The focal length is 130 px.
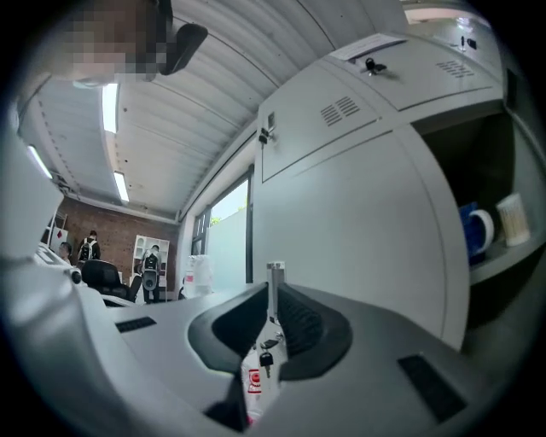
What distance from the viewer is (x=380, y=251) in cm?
11.6

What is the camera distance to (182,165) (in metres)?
1.93

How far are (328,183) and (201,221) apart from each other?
11.398ft

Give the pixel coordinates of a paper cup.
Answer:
(512,217)

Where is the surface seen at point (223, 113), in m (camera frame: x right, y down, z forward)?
(-0.644, -1.305, 1.284)

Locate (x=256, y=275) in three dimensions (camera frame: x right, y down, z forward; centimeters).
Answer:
(-3.5, 11.1, 23.6)

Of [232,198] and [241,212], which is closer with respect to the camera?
[241,212]

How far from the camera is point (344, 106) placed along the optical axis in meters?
0.18

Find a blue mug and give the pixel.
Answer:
[478,230]

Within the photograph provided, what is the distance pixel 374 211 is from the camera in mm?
129

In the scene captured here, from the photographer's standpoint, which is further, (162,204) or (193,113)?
(162,204)

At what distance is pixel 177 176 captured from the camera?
214.0cm

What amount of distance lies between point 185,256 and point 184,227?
2.498 ft

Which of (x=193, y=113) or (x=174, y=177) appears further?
(x=174, y=177)

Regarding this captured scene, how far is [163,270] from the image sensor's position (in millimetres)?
2783

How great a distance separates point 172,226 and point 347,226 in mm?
4508

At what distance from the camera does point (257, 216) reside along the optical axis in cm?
27.5

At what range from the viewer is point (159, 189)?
2394 mm

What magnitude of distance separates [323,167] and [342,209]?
3.00 inches
